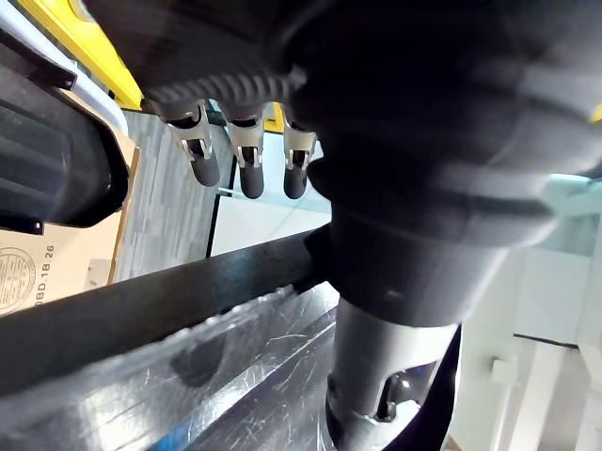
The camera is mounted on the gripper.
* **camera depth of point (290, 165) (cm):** 17.8
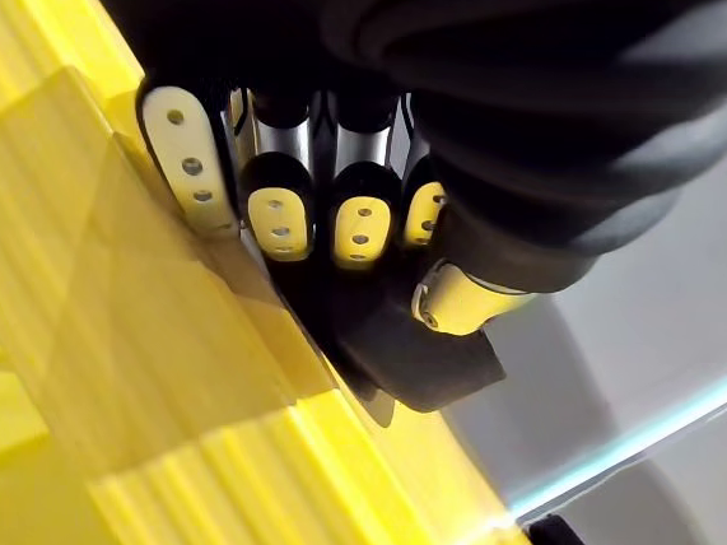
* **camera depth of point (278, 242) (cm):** 10.2
